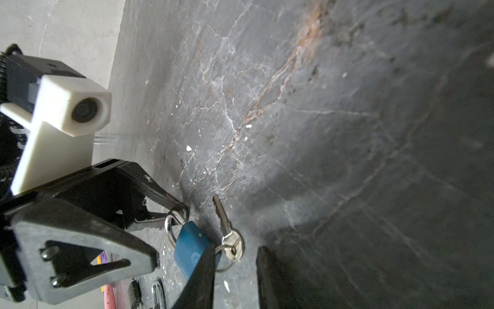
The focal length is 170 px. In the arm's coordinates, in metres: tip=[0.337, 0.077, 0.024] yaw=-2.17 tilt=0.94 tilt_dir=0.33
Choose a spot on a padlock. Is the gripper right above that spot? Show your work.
Padlock: pixel (193, 241)
Going straight down, the gripper lands at: (250, 245)
Gap right in the picture ≈ -0.043 m
Gap up in the picture ≈ -0.008 m (measured parallel to the ground, though from here the point appears above the landing spot)
Picture right, in the arm's axes = (cos(yaw), sin(yaw)) = (cos(-2.17), sin(-2.17)) = (-0.564, -0.826)
Picture up, in the arm's axes = (-sin(yaw), cos(yaw)) = (0.826, -0.564)
Move = gap right × picture right + gap up × picture up = -0.043 × (-0.564, -0.826) + (-0.008) × (0.826, -0.564) = (0.018, 0.040) m
Target = tip + move = (0.337, 0.077) + (0.018, 0.040) = (0.355, 0.117) m
Length of the move = √(0.018² + 0.040²) = 0.044 m
Lined up (within 0.02 m)? 0.044 ≥ 0.02, so no
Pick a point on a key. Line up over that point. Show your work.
Key: pixel (232, 239)
Going straight down, the gripper lands at: (250, 245)
Gap right in the picture ≈ -0.016 m
Gap up in the picture ≈ -0.001 m
Picture right, in the arm's axes = (cos(yaw), sin(yaw)) = (cos(-2.17), sin(-2.17)) = (-0.564, -0.826)
Picture up, in the arm's axes = (-sin(yaw), cos(yaw)) = (0.826, -0.564)
Move = gap right × picture right + gap up × picture up = -0.016 × (-0.564, -0.826) + (-0.001) × (0.826, -0.564) = (0.008, 0.014) m
Target = tip + move = (0.337, 0.077) + (0.008, 0.014) = (0.345, 0.091) m
Length of the move = √(0.008² + 0.014²) = 0.016 m
Lined up before the move (within 0.02 m)? 0.016 < 0.02, so yes
